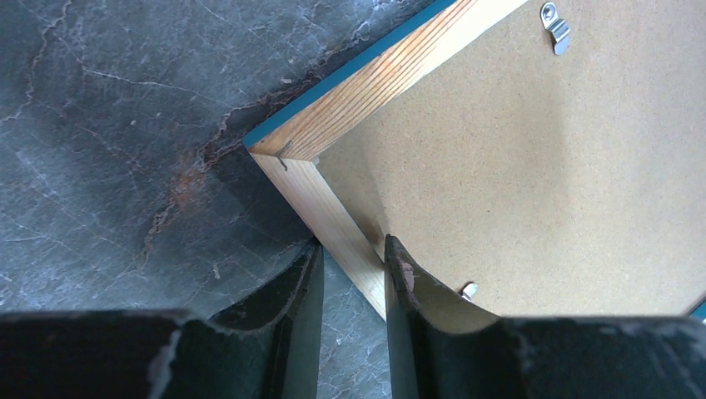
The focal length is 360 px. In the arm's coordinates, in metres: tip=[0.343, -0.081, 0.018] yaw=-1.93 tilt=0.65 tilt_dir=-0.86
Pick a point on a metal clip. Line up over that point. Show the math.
Metal clip: at (554, 24)
Spot straight below the gripper: (354, 245)
Gap right in the picture ~ 0.089 m
Gap up in the picture ~ 0.088 m
Picture right, in the arm's axes = (cos(yaw), sin(yaw)) = (cos(-1.93), sin(-1.93)) = (-0.352, -0.936)
Picture up, in the arm's axes = (-sin(yaw), cos(yaw)) = (0.936, -0.352)
Move = gap right * picture right + gap up * picture up = 0.089 * (-0.352, -0.936) + 0.088 * (0.936, -0.352) = (0.051, -0.114) m
New position = tip + move = (0.343, -0.081) + (0.051, -0.114) = (0.394, -0.195) m
Distance to move = sqrt(0.051**2 + (-0.114)**2) = 0.125 m
Lined up already (within 0.02 m)? 0.125 >= 0.02, so no
